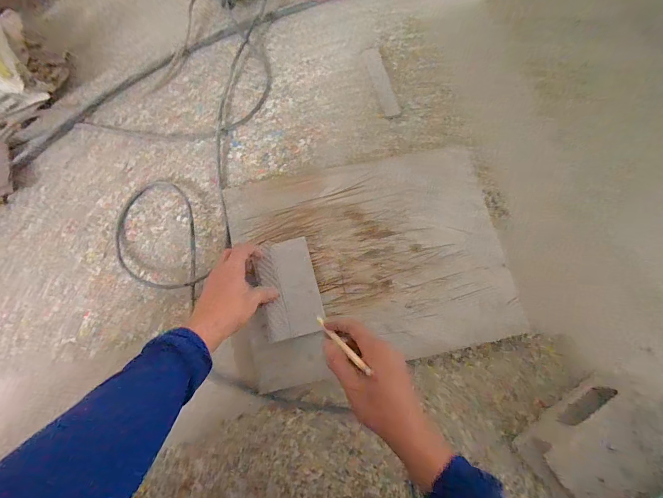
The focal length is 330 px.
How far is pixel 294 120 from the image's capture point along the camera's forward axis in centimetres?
61.1

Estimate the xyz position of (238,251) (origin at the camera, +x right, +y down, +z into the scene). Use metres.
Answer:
(-0.131, 0.004, 0.463)

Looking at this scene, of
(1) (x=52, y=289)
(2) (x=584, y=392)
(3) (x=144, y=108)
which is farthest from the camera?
(3) (x=144, y=108)

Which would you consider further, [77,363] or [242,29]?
[242,29]

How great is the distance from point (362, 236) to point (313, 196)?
4.19 inches

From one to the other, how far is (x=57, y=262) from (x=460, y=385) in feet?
2.258

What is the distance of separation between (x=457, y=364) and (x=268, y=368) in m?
0.295

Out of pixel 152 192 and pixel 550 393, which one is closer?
pixel 550 393

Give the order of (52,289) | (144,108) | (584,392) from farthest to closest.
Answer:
(144,108) → (52,289) → (584,392)

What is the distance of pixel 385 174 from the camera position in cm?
56.7

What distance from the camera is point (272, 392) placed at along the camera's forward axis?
50.2 centimetres

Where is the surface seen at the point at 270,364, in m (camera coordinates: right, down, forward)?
(-0.094, 0.177, 0.504)

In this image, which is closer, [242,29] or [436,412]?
[436,412]

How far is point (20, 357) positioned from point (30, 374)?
0.034 m

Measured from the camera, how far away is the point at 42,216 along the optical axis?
571 mm

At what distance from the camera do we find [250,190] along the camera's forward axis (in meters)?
0.554

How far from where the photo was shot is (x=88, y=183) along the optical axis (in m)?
0.583

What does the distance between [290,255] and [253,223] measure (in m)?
0.088

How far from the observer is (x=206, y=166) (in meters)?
0.588

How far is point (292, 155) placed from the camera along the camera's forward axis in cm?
59.4

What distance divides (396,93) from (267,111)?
24.4cm

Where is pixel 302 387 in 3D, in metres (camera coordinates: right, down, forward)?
(-0.045, 0.212, 0.505)

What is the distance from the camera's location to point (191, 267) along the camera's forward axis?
53.7cm
